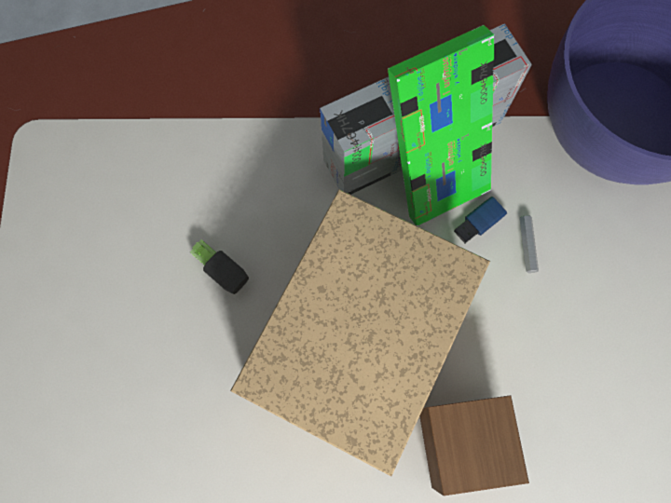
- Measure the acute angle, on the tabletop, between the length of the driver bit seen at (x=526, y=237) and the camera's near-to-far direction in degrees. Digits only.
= 0
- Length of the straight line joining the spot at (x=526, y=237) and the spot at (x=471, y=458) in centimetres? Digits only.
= 15.8
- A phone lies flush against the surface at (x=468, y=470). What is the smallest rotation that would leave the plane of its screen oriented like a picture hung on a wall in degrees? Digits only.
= 90
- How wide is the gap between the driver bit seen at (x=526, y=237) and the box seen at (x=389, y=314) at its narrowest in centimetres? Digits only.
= 4.4
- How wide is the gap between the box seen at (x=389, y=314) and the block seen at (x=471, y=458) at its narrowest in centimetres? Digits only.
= 0.5
